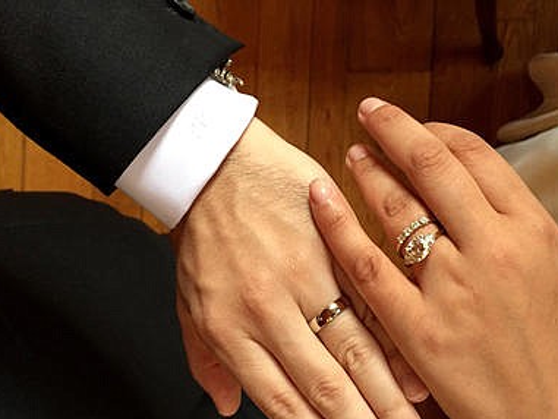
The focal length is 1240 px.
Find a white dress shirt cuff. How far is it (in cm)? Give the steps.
Pixel: (188, 151)
Opposite edges: (142, 205), (236, 91)
Apparent size = sqrt((236 - 142)^2 + (205 - 91)^2) = 148 px
Real size ≈ 7.3 cm
Distance = focal length * real size / apparent size = 1240 * 7.3 / 148 = 61.2 cm
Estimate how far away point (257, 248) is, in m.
0.631
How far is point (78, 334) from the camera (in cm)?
70.2
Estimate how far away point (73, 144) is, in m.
0.600
